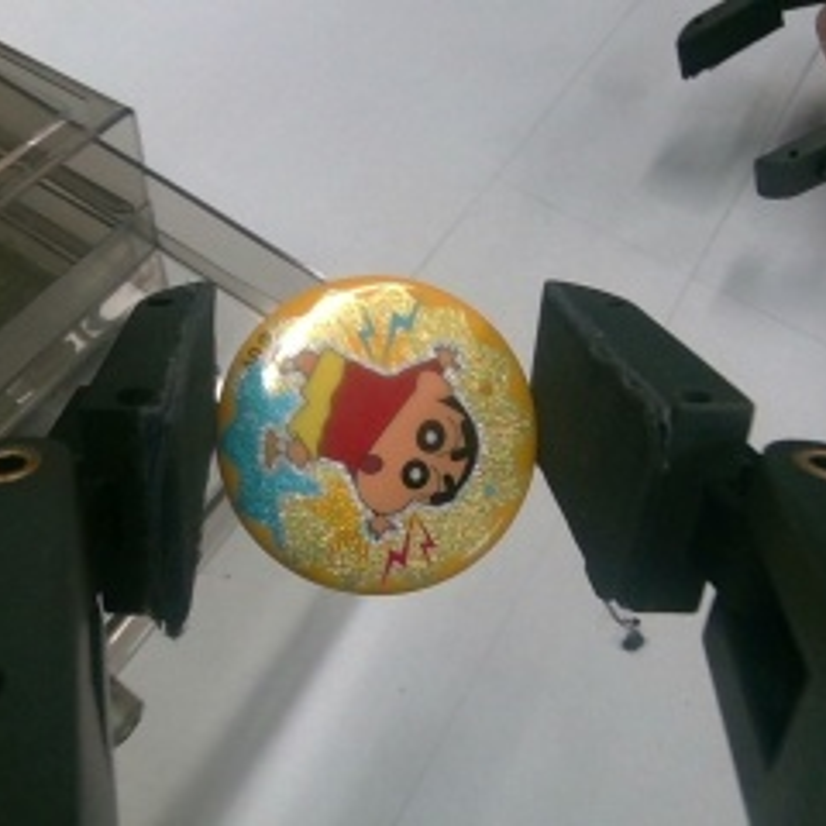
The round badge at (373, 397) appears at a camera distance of four inches.
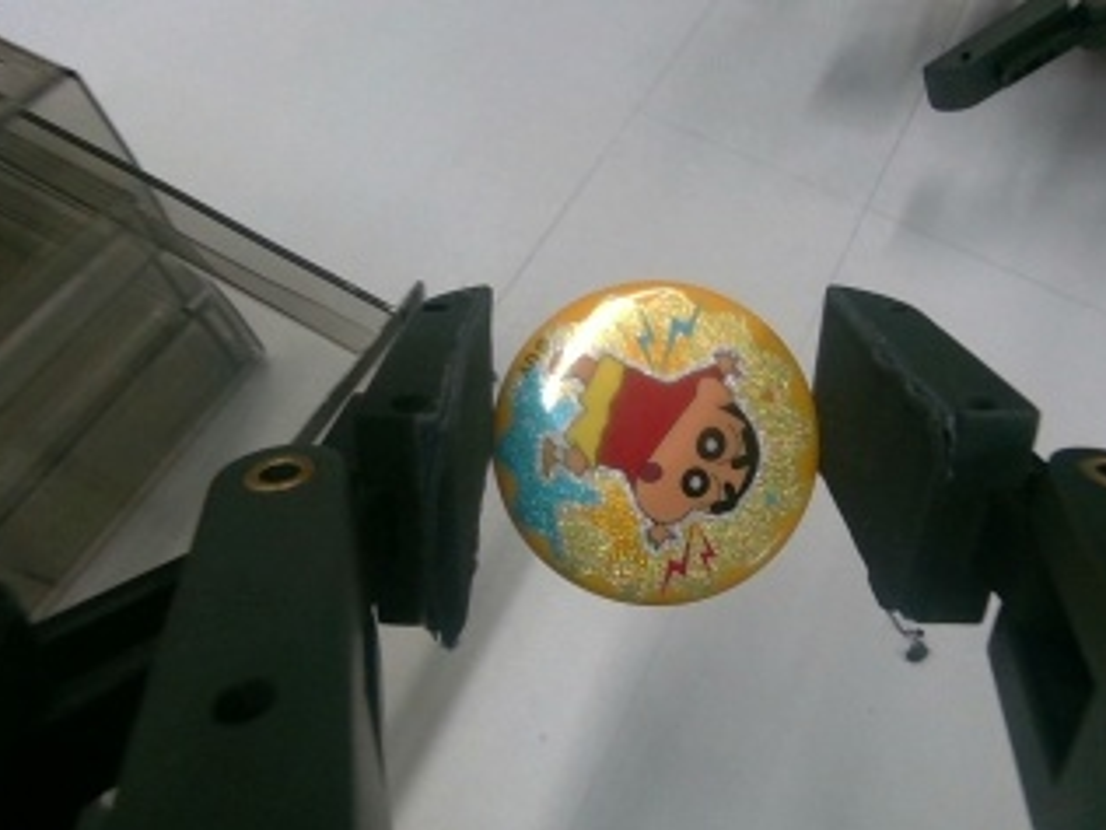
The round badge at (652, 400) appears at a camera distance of four inches.
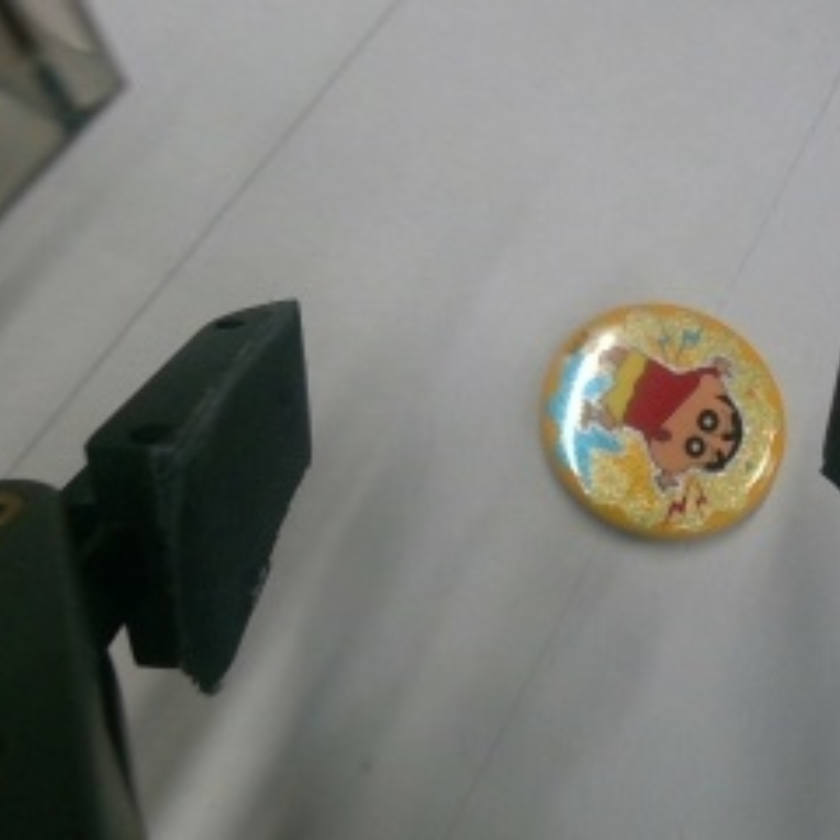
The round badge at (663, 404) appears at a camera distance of five inches.
